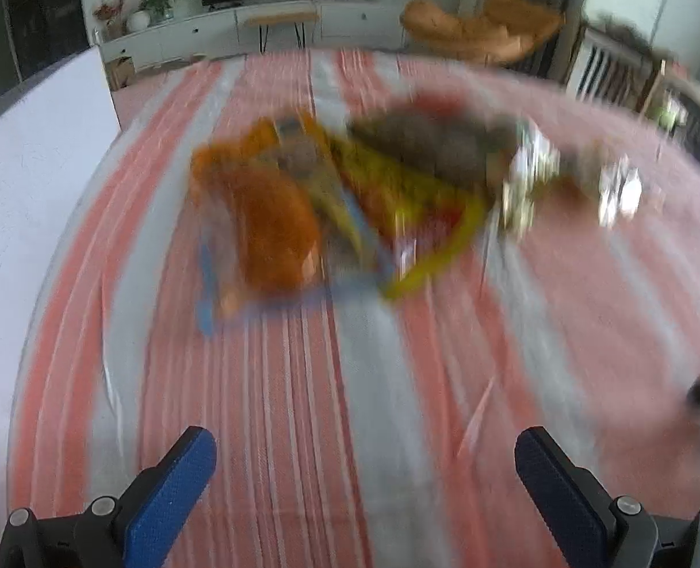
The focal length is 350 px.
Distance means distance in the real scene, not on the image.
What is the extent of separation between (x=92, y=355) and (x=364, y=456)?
0.431 ft

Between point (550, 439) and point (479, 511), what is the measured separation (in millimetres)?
41

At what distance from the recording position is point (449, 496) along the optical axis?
0.346ft

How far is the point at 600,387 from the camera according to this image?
0.438 feet

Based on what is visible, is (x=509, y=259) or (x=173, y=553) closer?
(x=173, y=553)

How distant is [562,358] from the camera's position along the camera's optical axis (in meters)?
0.143

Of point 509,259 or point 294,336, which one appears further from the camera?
point 509,259

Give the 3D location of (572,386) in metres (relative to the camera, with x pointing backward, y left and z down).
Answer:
(-0.134, -0.101, 0.044)

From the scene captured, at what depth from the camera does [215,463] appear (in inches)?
3.97

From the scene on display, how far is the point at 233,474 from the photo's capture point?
0.108m

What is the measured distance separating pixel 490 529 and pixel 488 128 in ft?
0.608

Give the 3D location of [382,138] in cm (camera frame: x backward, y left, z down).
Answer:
(-19.6, -1.8, -8.6)

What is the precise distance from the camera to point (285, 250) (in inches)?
5.88

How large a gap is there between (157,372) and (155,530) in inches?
3.28

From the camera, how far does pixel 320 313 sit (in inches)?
5.99

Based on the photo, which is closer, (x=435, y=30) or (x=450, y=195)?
(x=450, y=195)

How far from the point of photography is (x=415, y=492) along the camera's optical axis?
107mm

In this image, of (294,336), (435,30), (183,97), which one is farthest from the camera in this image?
(435,30)

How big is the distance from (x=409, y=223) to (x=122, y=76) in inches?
100.65

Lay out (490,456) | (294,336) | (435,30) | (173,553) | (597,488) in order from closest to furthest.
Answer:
(597,488) → (173,553) → (490,456) → (294,336) → (435,30)

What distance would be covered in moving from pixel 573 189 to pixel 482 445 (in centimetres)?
22.4

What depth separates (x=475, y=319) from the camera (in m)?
0.154

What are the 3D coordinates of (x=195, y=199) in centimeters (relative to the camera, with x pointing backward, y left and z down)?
(-20.0, 9.5, -5.4)
